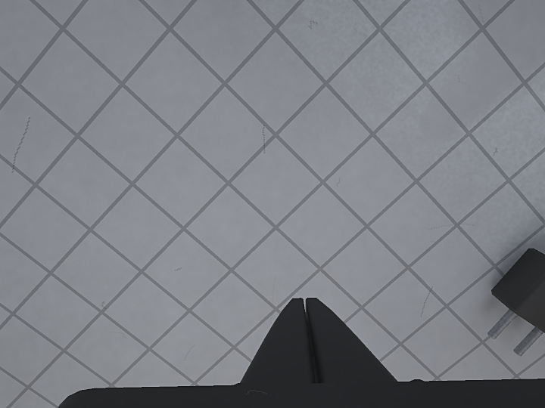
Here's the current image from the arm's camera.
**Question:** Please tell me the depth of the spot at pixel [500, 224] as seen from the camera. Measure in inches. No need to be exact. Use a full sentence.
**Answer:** The range from the camera to the spot at pixel [500, 224] is 8 in.

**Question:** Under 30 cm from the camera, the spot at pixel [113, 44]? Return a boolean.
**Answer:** true

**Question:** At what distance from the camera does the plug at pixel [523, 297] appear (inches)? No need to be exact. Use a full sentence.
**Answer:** Relative to the camera, the plug at pixel [523, 297] sits at a depth of 7 in.

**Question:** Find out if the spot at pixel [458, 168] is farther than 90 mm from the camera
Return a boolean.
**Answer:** true

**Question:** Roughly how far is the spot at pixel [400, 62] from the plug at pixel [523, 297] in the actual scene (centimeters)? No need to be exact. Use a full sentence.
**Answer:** Going straight from the spot at pixel [400, 62] to the plug at pixel [523, 297] covers 13 cm.

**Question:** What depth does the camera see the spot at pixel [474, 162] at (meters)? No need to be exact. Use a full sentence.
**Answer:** The spot at pixel [474, 162] has a depth from the camera of 0.19 m.

